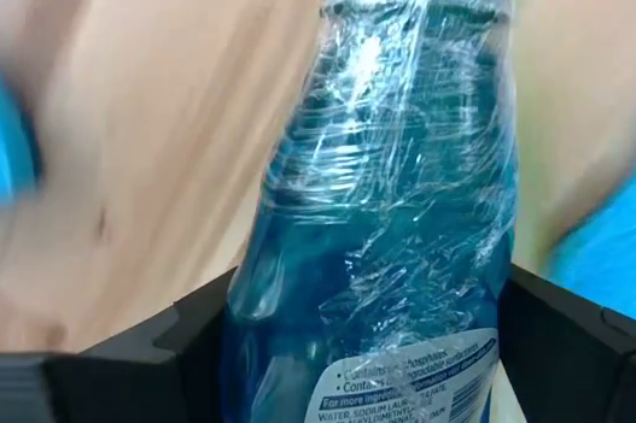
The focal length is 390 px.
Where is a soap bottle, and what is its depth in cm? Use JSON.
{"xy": [379, 231], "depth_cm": 6.5}
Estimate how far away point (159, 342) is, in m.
0.06
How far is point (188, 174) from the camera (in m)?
0.14
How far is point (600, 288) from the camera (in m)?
0.14
